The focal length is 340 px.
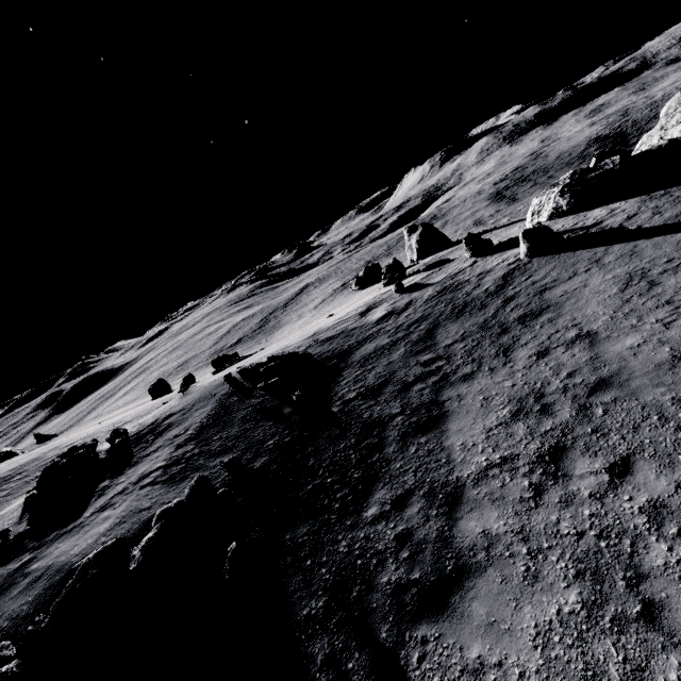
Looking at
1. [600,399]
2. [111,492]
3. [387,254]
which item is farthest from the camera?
[387,254]

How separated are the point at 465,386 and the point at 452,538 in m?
4.55

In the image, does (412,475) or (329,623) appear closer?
(329,623)

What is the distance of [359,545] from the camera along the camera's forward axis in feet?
22.9

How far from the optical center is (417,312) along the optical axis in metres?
16.4

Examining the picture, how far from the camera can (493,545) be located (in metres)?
5.96

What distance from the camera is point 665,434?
6.16 meters

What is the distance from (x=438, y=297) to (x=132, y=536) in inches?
589

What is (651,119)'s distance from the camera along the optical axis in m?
53.2

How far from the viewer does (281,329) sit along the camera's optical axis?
56.9 metres

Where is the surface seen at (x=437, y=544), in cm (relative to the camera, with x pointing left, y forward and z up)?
(-183, 640, -383)

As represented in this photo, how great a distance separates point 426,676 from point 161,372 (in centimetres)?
8232

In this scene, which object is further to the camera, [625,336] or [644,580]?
[625,336]

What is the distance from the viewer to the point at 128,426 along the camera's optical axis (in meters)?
22.7

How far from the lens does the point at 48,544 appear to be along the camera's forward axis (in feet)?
36.0

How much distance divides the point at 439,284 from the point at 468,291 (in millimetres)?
2942

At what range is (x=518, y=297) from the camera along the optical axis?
13.0m

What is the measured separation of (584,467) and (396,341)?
883 cm

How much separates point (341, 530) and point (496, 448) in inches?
153

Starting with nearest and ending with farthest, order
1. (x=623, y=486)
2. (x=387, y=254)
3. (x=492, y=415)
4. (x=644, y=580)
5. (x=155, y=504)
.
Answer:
(x=644, y=580) < (x=623, y=486) < (x=492, y=415) < (x=155, y=504) < (x=387, y=254)

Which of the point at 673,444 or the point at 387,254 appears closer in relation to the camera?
the point at 673,444

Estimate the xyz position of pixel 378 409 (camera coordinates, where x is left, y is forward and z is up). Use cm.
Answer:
(-119, 1070, -216)

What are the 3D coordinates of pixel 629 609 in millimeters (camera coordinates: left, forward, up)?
(-3811, 4492, -3545)
